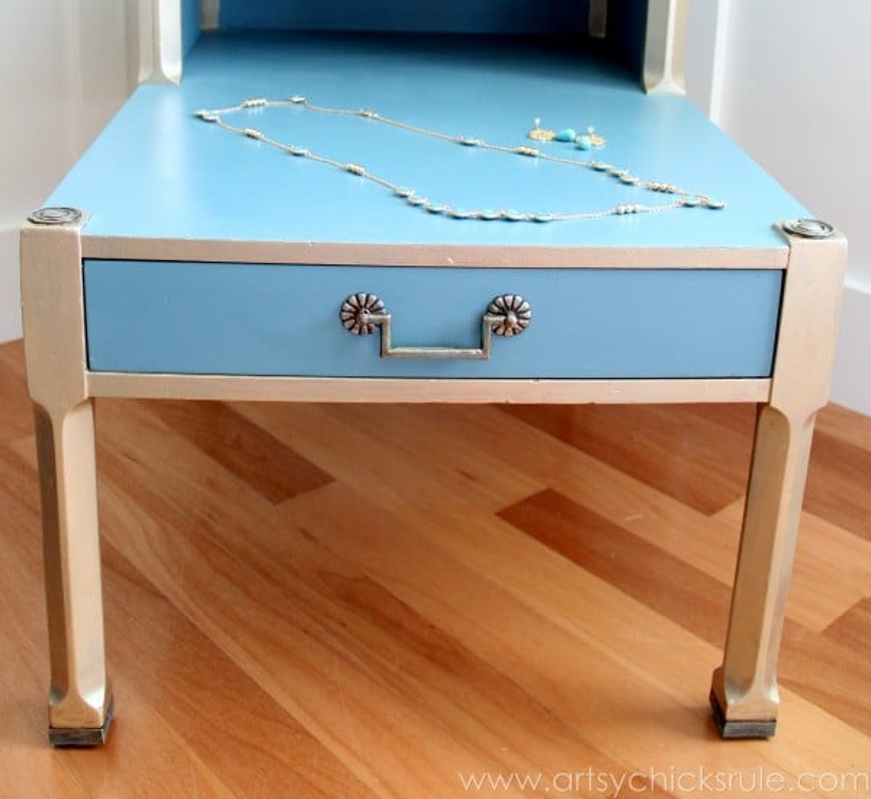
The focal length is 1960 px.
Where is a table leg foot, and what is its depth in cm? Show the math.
Pixel: (741, 725)
Opposite edges: (712, 709), (773, 735)
Span in the image = sqrt((773 - 712)^2 + (735 - 709)^2) = 66 px
Physical span: about 4.7 cm
Distance = focal length * physical span / span in the image = 1960 * 4.7 / 66 = 139.6 cm
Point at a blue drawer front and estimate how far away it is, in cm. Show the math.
Pixel: (433, 313)
Opposite edges: (90, 318), (775, 324)
Span in the image = sqrt((775 - 90)^2 + (324 - 318)^2) = 685 px
Physical span: about 43.4 cm
Distance = focal length * physical span / span in the image = 1960 * 43.4 / 685 = 124.2 cm
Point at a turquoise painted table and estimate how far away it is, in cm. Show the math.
Pixel: (330, 241)
Opposite edges: (22, 270), (835, 294)
Span in the image = sqrt((835 - 22)^2 + (294 - 270)^2) = 813 px
Physical span: about 52.1 cm
Distance = focal length * physical span / span in the image = 1960 * 52.1 / 813 = 125.6 cm
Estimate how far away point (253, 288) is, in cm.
122.8
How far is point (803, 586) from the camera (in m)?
1.572
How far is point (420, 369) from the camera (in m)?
1.256
